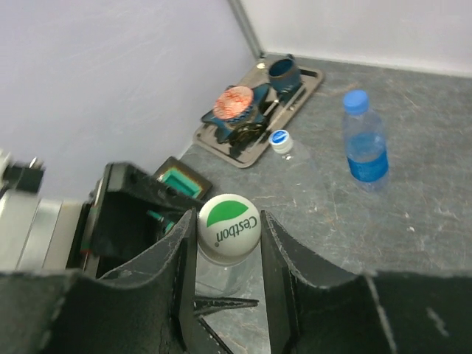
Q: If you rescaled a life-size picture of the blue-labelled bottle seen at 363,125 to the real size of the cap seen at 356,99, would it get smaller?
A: yes
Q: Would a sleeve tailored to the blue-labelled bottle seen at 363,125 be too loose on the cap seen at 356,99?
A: yes
